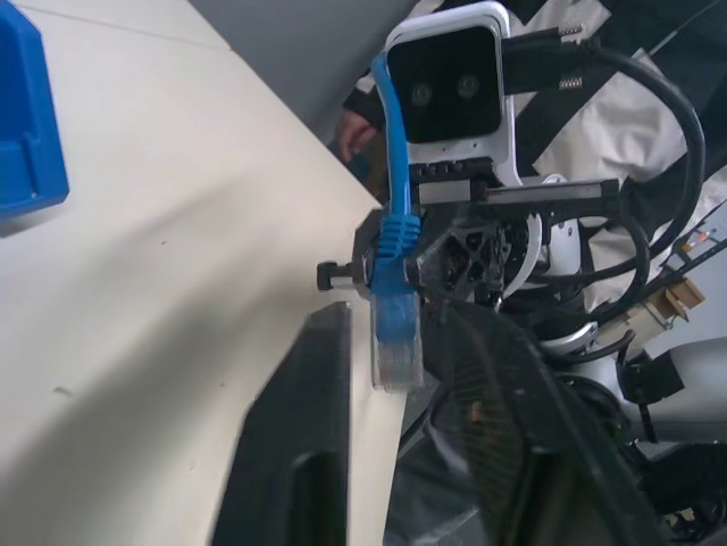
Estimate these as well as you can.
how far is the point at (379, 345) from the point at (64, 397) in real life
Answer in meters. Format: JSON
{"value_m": 0.132}
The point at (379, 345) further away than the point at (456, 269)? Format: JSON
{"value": false}
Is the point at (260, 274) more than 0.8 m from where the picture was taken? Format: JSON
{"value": false}
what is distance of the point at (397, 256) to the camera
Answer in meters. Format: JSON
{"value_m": 0.123}
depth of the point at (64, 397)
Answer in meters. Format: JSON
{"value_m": 0.169}
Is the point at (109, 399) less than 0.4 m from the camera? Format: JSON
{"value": true}
